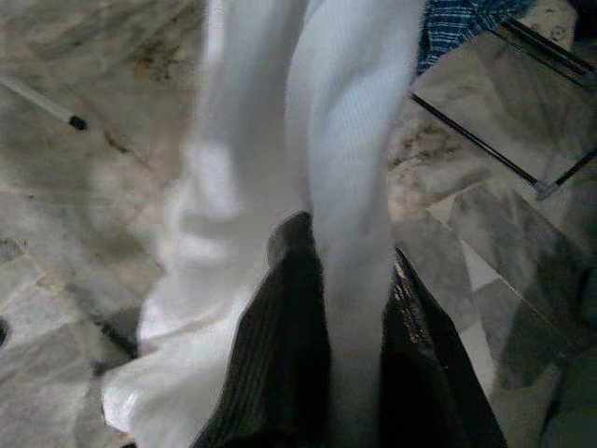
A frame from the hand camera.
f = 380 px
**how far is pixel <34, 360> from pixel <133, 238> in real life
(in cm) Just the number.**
26.7

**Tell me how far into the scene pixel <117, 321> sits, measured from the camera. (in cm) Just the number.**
70.3

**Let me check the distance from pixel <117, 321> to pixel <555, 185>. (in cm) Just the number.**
112.3

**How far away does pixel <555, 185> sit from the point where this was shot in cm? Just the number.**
102.0

